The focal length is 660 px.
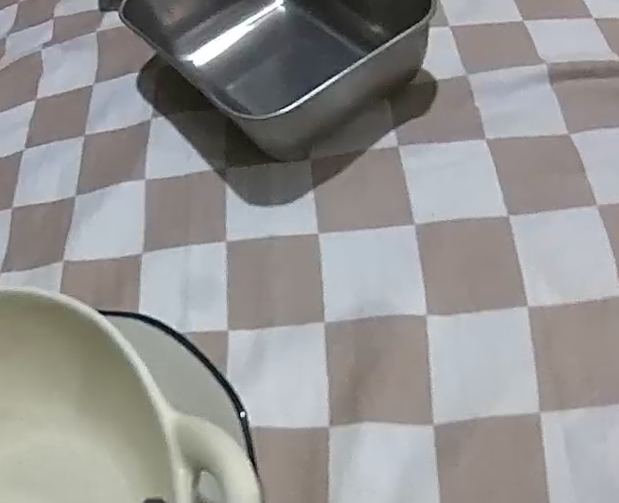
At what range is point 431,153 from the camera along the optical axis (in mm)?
280

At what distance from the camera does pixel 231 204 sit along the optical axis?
287 millimetres

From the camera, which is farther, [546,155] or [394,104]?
[394,104]

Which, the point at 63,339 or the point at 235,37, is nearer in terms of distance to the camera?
the point at 63,339

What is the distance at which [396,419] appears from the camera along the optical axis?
0.223m

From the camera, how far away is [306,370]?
239 millimetres

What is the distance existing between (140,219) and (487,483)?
0.612 feet

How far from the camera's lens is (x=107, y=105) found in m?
0.341

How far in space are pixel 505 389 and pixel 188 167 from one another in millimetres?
172

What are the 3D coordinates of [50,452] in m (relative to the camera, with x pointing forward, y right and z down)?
(0.189, -0.081, 0.062)

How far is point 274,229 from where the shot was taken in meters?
0.275

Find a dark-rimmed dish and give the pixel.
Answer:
[203,388]

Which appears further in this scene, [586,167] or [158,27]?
[158,27]

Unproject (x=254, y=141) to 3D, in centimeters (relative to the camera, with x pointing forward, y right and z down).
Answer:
(27.6, -2.2, -4.7)

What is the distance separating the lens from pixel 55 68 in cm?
37.0

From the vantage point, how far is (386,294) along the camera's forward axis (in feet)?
0.820

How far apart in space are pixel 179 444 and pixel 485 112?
21.1 cm

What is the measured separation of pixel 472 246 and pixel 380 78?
8.0 centimetres
